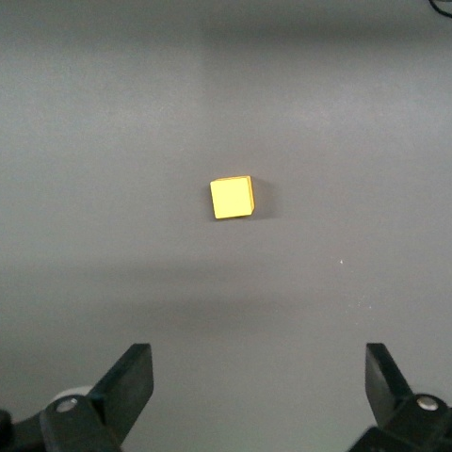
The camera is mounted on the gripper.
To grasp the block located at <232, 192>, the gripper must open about 0.053 m.
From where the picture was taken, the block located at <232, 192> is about 0.484 m away.
